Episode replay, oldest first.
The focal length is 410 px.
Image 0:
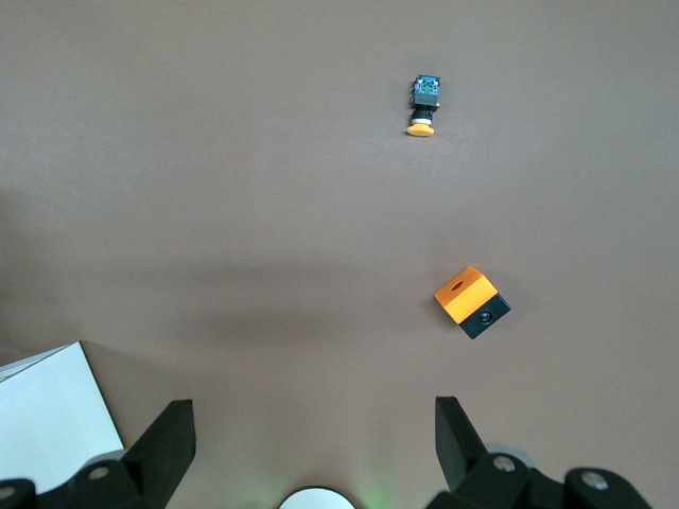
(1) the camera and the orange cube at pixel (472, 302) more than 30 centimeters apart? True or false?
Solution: true
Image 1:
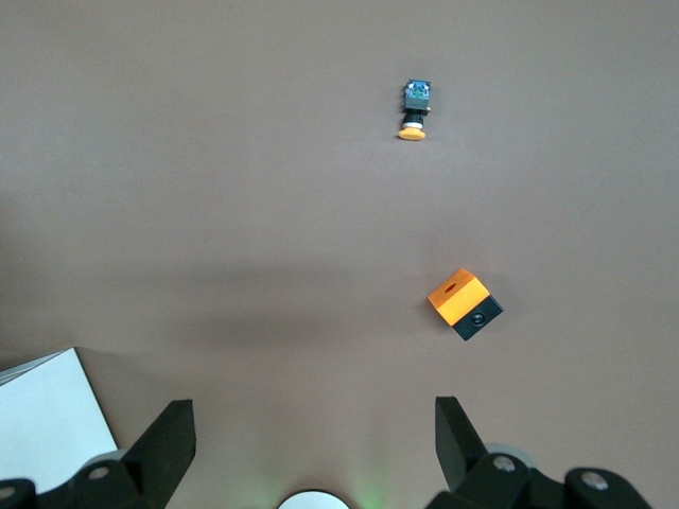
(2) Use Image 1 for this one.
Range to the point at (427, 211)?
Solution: 63.2 centimeters
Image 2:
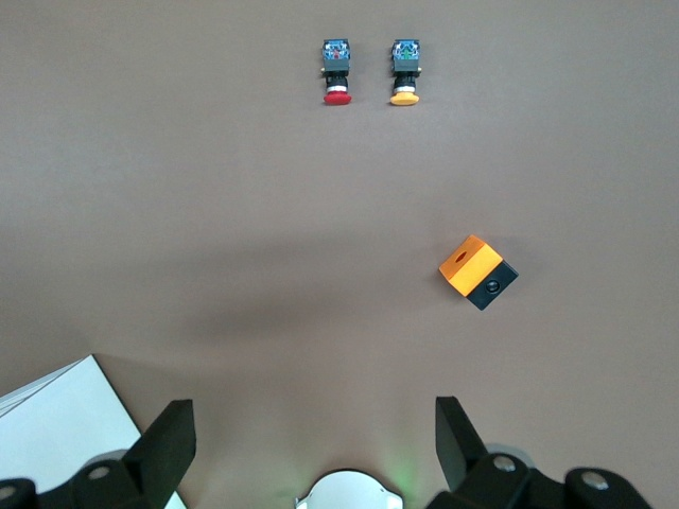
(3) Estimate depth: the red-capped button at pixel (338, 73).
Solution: 55.2 centimeters
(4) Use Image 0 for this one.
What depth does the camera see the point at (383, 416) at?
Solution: 68.6 centimeters
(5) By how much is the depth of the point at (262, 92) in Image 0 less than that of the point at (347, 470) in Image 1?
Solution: 9.7 centimeters
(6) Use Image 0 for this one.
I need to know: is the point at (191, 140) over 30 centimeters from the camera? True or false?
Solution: true
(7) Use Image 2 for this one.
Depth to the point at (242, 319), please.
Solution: 66.4 centimeters
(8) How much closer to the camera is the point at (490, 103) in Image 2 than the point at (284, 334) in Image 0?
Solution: 9.7 centimeters
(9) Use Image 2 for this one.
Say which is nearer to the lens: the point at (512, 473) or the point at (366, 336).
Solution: the point at (512, 473)
